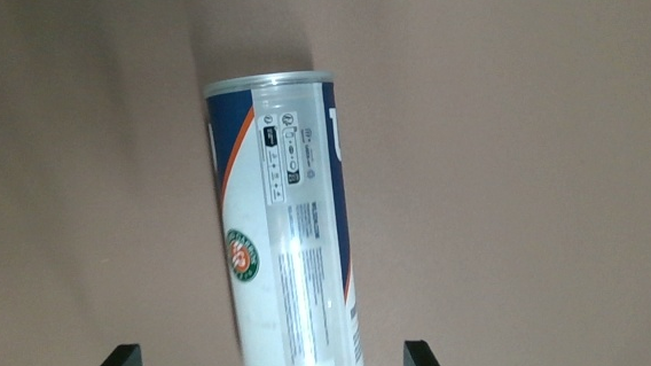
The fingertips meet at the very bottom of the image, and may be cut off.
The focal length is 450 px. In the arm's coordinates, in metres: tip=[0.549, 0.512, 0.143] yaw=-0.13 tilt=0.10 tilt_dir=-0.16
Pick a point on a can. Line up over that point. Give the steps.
Can: at (287, 267)
Going straight down, the gripper lands at: (266, 275)
Offset right in the picture ≈ 0.012 m
Offset up in the picture ≈ 0.005 m
Picture right, in the arm's axes = (cos(yaw), sin(yaw)) = (cos(-0.13), sin(-0.13)) = (0.992, -0.130)
Picture up, in the arm's axes = (-sin(yaw), cos(yaw)) = (0.130, 0.992)
Move = offset right · picture right + offset up · picture up = 0.012 · (0.992, -0.130) + 0.005 · (0.130, 0.992) = (0.013, 0.003) m
Target = tip + move = (0.549, 0.512) + (0.013, 0.003) = (0.562, 0.515) m
Length of the move = √(0.013² + 0.003²) = 0.013 m
Lined up already (within 0.02 m)? 0.013 < 0.02, so yes
